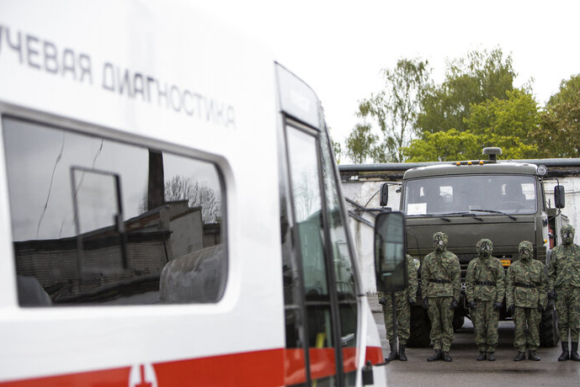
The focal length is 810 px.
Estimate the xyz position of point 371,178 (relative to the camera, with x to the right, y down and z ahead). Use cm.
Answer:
(202, -36, 1995)

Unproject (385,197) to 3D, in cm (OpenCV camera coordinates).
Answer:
(150, 6, 1278)

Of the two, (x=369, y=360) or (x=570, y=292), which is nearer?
(x=369, y=360)

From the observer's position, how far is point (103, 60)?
6.28ft

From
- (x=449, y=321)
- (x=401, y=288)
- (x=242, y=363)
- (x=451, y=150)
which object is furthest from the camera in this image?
(x=451, y=150)

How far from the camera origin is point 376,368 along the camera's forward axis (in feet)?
12.0

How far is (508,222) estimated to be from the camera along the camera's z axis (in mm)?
11848

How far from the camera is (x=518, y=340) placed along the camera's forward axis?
11271mm

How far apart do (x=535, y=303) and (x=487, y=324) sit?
71 centimetres

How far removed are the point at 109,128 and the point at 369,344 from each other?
197 cm

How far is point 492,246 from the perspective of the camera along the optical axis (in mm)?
11444

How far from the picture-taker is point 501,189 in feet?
40.4

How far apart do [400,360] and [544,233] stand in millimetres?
2845

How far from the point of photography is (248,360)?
2337mm

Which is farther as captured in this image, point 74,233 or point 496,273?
point 496,273

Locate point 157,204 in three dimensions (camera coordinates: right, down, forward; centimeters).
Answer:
(-47, 4, 288)

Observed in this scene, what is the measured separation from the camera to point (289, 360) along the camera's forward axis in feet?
8.39

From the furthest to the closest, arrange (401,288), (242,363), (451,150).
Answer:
(451,150) > (401,288) > (242,363)

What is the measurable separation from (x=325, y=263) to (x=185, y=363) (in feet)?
3.34

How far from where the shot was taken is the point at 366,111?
153ft

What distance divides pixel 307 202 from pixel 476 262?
894 cm

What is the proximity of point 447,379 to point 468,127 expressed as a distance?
3766 centimetres
